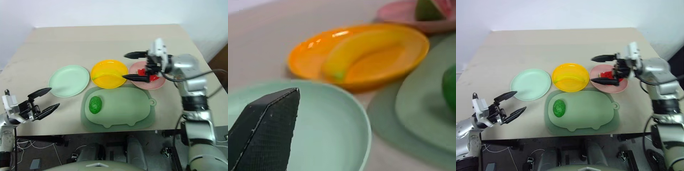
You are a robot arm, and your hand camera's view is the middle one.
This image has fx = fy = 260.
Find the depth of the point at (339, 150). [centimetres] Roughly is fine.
That's 21 cm.
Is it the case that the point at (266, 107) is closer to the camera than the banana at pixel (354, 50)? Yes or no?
yes
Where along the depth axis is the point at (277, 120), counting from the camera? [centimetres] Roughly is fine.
8 cm.
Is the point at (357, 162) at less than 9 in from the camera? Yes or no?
yes
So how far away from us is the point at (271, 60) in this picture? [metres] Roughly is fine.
It's 0.40 m away.
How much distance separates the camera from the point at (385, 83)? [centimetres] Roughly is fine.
The depth is 29 cm.
